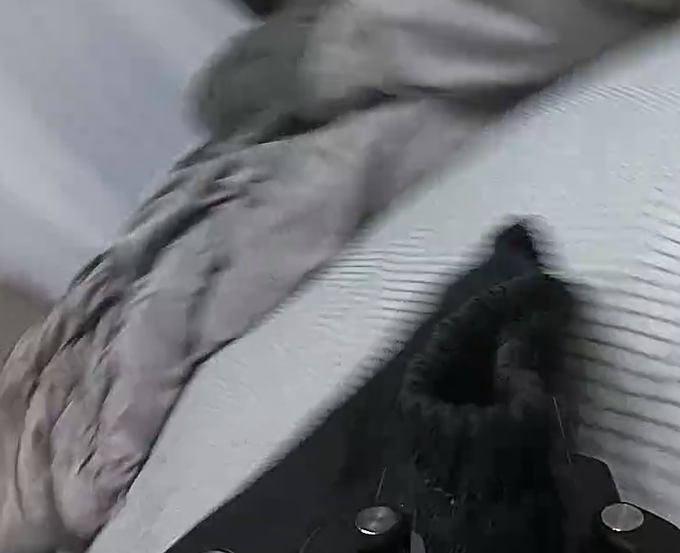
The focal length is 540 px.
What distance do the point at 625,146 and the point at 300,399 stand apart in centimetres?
32.1

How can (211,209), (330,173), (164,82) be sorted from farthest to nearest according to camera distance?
(164,82) → (211,209) → (330,173)

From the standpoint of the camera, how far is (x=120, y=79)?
1754 millimetres

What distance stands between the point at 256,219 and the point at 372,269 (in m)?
0.229

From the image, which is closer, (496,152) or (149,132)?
(496,152)

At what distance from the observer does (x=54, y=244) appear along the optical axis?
78.77 inches

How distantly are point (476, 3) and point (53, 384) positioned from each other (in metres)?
0.960

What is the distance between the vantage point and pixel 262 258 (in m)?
0.661

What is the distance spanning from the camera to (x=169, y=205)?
0.799 metres

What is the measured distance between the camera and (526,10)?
15.57 inches

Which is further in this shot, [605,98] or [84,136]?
[84,136]

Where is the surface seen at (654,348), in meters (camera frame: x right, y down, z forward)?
(0.129, 0.031, 0.196)

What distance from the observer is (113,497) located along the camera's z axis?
74.5 cm

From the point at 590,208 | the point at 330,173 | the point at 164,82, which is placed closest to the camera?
the point at 590,208

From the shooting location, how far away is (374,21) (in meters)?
0.512

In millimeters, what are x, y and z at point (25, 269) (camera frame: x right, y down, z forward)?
(-1359, -28, 2033)

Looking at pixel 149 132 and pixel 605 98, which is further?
pixel 149 132

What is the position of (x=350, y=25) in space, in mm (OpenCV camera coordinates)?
(0, -268, 544)

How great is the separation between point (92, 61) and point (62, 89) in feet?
0.527

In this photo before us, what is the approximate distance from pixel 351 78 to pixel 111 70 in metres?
1.532

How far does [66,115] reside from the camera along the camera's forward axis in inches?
70.78

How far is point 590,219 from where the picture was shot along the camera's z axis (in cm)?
29.0

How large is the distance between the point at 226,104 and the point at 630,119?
0.579 meters
